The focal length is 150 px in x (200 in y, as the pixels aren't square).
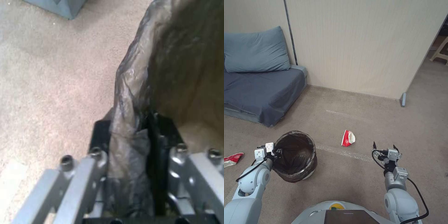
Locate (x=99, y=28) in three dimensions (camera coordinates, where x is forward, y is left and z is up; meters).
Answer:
(0.486, 0.040, 0.200)

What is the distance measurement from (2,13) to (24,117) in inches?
14.17

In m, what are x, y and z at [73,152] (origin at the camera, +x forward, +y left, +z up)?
(0.345, 0.088, -0.069)

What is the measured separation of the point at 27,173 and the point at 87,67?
0.246 m

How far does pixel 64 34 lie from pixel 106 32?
5.31 inches

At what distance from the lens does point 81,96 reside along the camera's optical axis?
0.397 m

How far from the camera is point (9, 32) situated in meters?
0.510

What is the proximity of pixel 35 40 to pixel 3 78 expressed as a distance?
127 millimetres

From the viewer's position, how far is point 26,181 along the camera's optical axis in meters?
0.329

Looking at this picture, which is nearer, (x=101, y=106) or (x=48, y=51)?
(x=101, y=106)

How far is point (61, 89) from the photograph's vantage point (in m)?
0.408

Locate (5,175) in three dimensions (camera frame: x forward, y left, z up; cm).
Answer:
(33.7, 23.4, -10.4)

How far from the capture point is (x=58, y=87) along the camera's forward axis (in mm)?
411

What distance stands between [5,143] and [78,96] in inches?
7.41

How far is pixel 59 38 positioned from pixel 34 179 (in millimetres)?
319

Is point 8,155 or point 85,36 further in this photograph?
point 85,36

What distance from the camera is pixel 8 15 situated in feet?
1.771

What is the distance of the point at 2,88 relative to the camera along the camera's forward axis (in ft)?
1.389

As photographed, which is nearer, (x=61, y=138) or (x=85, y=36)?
(x=61, y=138)

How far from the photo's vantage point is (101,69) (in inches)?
16.77

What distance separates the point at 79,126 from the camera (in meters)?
0.367
